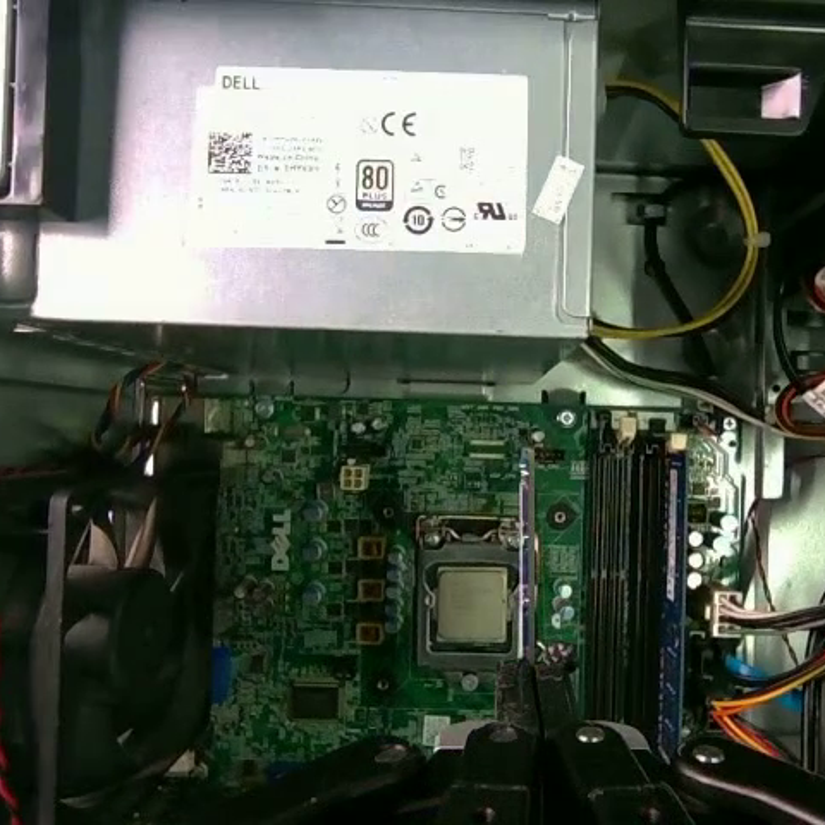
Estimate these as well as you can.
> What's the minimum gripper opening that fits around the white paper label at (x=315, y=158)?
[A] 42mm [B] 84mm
[A] 42mm
